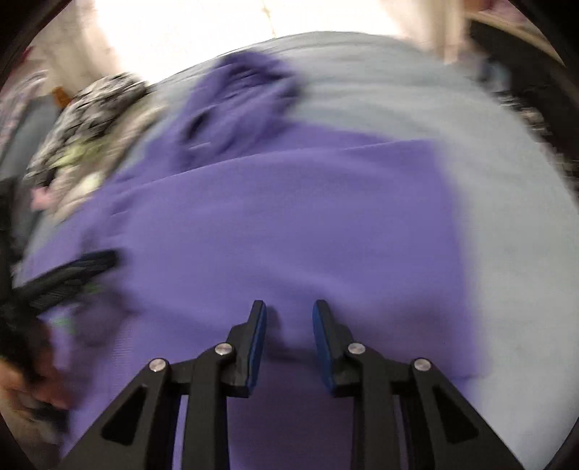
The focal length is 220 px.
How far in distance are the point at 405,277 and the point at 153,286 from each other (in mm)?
181

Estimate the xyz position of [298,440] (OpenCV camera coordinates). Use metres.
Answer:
(0.004, 0.104, 0.088)

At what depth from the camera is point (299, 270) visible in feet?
0.455

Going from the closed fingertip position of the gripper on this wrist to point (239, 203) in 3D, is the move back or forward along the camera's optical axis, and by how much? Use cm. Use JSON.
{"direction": "forward", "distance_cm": 4.6}

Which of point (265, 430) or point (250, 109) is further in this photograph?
point (250, 109)

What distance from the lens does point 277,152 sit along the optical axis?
0.678 feet

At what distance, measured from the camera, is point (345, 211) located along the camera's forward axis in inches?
5.92

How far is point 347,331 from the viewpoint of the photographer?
0.296 feet

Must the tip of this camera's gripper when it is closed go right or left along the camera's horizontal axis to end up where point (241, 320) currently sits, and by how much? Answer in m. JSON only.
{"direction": "left", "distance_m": 0.031}

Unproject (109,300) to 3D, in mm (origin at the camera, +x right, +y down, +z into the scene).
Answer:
(-174, 49, 157)

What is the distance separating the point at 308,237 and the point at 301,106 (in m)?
0.218

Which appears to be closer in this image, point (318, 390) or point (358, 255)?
point (318, 390)

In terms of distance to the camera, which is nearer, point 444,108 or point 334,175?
point 334,175

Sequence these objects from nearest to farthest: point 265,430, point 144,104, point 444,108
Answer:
point 265,430, point 444,108, point 144,104

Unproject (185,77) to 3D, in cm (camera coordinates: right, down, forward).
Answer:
(-39.3, -64.6, 57.1)

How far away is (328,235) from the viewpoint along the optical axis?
14.5 cm

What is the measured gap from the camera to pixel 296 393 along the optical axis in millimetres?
104

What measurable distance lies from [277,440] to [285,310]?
3.16 inches

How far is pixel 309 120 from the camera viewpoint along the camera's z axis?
23.6 centimetres

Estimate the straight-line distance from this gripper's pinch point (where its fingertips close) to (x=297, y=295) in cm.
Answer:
1.0

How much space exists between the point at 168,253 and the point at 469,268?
9.09 inches

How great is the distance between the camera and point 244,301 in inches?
5.32

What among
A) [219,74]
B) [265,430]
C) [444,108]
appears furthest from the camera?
[219,74]

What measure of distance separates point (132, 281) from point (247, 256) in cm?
11.3

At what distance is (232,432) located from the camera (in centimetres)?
9.4

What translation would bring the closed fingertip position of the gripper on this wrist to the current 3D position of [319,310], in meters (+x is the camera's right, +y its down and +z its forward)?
(0.013, -0.007, -0.023)

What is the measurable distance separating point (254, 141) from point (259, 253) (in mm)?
138
